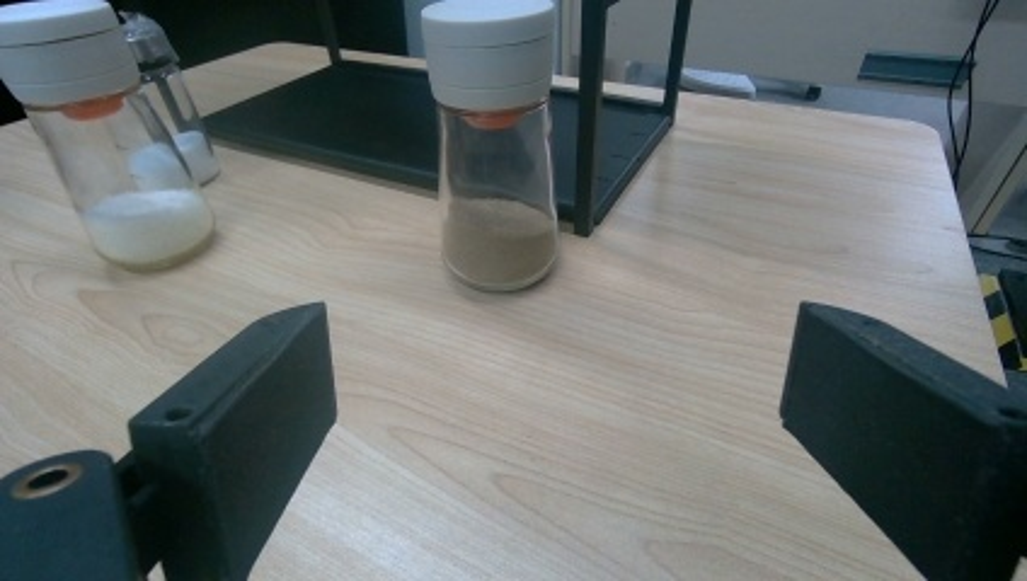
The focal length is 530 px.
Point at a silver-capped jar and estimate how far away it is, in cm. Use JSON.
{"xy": [163, 93], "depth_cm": 36.5}
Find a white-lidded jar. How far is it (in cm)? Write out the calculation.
Position in the image: (105, 146)
Opposite edges: (52, 152), (150, 105)
Apparent span = √((150 − 52)² + (152 − 105)²) = 109 px
Physical span ≈ 5.4 cm
Depth = focal length × physical span / apparent span = 530 × 5.4 / 109 = 26.3 cm
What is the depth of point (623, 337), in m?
0.268
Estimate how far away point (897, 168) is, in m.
0.409
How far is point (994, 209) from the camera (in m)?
1.355
